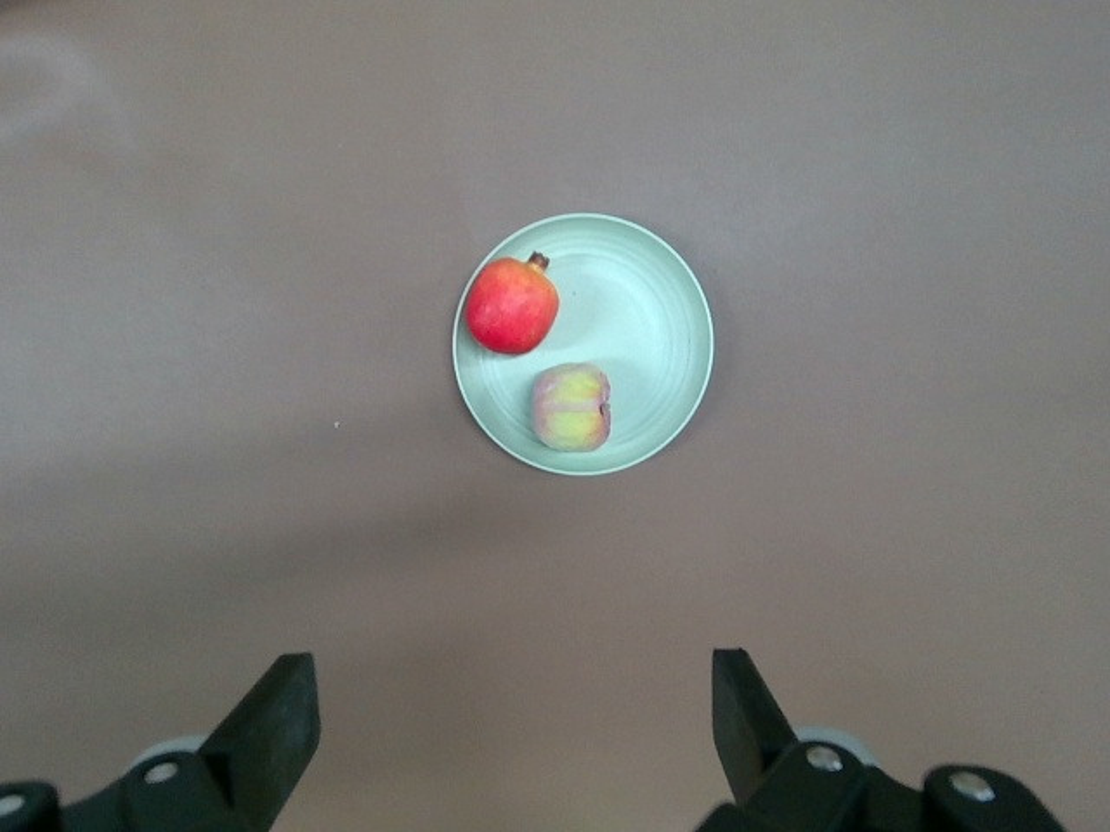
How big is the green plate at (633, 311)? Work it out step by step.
True size ≈ 22.7 cm
Edges: (582, 214), (582, 474)
Size in the image = 474 - 214 = 260 px
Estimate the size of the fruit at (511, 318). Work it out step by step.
True size ≈ 7.5 cm
Edges: (511, 259), (511, 352)
Size in the image = 352 - 259 = 93 px
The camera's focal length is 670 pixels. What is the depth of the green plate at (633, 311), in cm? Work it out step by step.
Distance from the camera = focal length · true size / size in the image = 670 · 22.7 / 260 = 58.5 cm
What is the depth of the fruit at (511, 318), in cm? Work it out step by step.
Distance from the camera = focal length · true size / size in the image = 670 · 7.5 / 93 = 54.0 cm
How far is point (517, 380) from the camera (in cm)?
60.5
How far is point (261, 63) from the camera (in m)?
0.57
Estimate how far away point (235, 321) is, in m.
0.61
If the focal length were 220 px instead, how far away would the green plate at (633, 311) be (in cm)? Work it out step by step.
Distance from the camera = focal length · true size / size in the image = 220 · 22.7 / 260 = 19.2 cm
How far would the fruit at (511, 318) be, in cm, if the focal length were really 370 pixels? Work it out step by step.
Distance from the camera = focal length · true size / size in the image = 370 · 7.5 / 93 = 29.8 cm
